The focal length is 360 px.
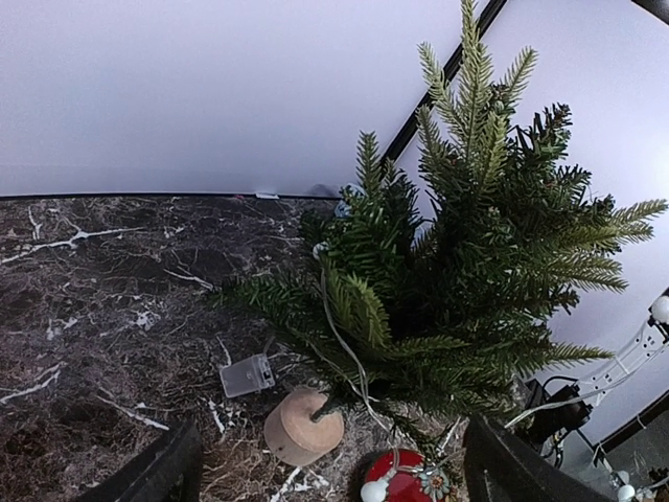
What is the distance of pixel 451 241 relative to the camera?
0.213 meters

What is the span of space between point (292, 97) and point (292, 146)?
12.7 cm

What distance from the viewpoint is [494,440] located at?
7.4 cm

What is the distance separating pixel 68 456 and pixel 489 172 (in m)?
0.397

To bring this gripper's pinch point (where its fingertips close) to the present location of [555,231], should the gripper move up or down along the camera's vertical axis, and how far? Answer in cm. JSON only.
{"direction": "up", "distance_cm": 6.5}

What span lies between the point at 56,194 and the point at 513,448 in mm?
636

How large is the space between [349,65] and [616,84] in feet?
2.143

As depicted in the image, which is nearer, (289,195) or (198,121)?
(198,121)

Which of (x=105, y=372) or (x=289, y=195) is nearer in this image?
(x=105, y=372)

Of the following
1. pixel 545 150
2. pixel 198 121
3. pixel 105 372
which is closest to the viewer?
pixel 545 150

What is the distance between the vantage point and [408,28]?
67.7cm

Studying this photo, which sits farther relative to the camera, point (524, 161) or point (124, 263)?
point (124, 263)

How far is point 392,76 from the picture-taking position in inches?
30.54

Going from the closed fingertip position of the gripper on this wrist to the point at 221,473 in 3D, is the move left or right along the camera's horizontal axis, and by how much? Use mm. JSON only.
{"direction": "left", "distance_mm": 106}

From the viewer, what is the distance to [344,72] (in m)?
0.679

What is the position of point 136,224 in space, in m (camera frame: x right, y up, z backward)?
(-0.289, 0.042, -0.494)

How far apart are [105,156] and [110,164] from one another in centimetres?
2.1

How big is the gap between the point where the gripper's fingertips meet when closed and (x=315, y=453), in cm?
27.8

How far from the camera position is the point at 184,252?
50.9 cm

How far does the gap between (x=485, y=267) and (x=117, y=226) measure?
492 mm

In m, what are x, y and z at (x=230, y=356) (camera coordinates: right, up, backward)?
(-0.117, -0.128, -0.420)

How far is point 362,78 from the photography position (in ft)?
2.376

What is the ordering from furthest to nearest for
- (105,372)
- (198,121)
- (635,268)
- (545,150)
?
1. (635,268)
2. (198,121)
3. (105,372)
4. (545,150)

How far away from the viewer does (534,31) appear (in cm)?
70.4

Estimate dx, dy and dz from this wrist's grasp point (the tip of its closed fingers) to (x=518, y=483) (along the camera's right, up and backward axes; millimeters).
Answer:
(39, 4, 34)

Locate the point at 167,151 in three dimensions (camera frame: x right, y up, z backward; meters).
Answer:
(-0.272, 0.174, -0.561)

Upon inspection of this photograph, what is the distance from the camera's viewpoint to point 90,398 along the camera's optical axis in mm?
279
